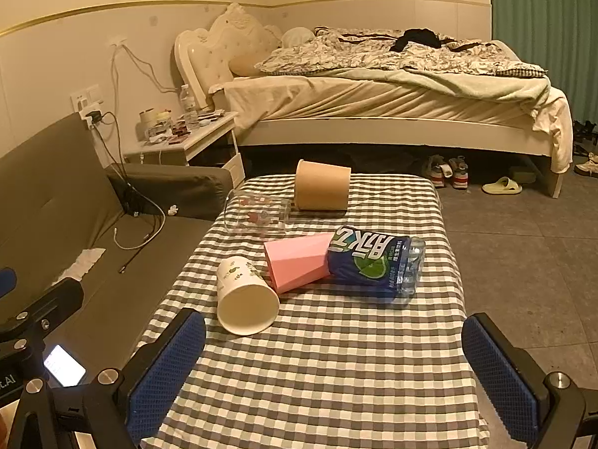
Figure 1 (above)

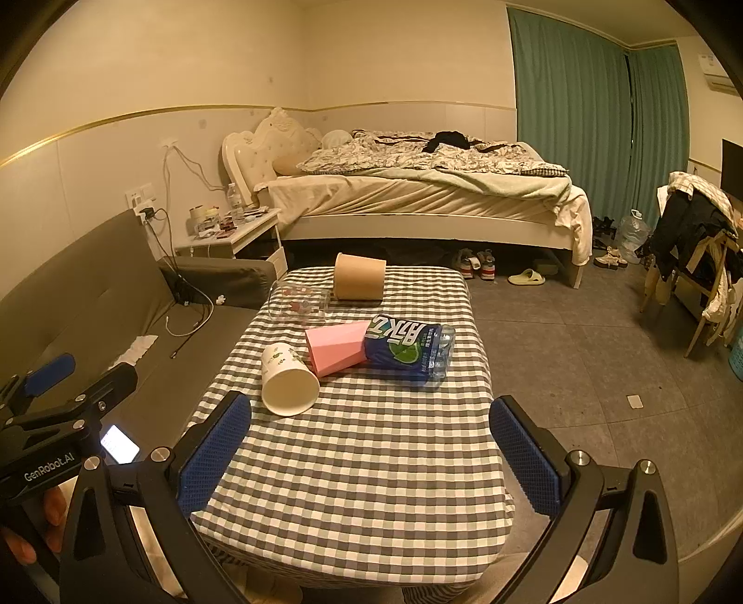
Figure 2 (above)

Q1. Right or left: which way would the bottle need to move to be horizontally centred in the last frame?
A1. Right

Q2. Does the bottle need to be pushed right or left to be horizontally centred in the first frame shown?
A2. Right

